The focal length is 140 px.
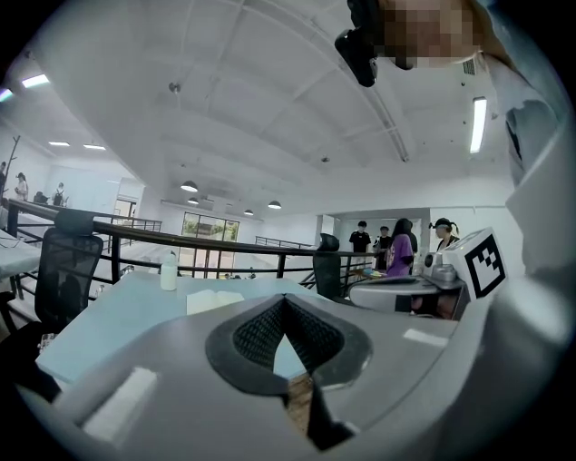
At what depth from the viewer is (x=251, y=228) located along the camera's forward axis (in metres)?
6.535

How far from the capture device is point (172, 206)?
507.0 centimetres

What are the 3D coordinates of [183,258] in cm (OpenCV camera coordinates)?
(-519.7, 142.1, 575.9)

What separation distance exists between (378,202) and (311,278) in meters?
2.863

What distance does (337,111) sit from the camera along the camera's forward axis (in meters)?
2.142

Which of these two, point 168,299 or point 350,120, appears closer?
point 168,299

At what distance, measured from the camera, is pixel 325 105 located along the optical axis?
208.1 cm

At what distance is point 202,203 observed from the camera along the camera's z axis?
583.6 centimetres

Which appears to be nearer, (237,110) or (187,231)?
(237,110)

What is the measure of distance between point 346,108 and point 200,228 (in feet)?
22.202

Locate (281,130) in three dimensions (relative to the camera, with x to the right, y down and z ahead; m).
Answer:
(-0.145, -2.520, 2.956)

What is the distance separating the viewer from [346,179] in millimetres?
4194

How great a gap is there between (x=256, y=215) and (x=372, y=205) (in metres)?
4.991

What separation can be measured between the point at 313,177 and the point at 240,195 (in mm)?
3540

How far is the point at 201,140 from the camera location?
3.129m

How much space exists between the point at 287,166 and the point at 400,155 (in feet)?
11.259

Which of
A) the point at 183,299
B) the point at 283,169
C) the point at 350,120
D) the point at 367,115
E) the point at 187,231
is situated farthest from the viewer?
the point at 187,231

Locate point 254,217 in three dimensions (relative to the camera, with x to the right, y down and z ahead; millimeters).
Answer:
(-1646, -646, 6545)

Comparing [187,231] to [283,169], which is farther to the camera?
[187,231]

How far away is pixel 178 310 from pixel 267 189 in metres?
6.155

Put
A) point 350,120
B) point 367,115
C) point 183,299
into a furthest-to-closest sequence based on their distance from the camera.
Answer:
point 350,120 > point 367,115 > point 183,299

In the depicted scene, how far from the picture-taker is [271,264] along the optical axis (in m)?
6.418

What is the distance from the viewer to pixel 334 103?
1.989m
